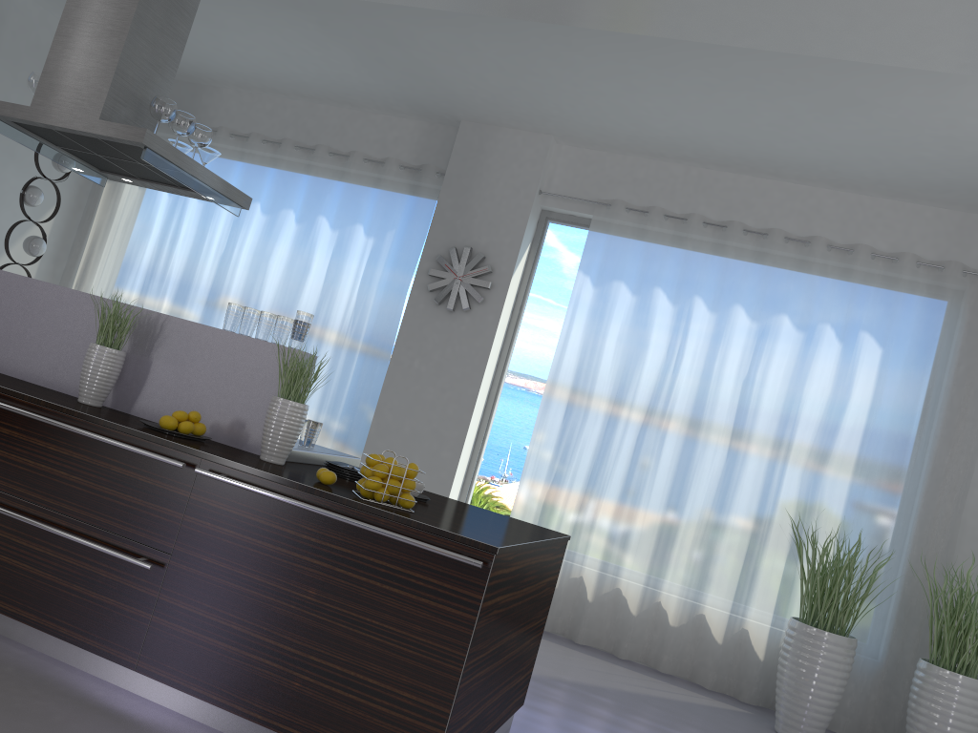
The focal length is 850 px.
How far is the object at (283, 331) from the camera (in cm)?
349.7
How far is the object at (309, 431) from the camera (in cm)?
379.7
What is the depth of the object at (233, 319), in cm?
356.9
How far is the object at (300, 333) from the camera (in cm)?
347.3
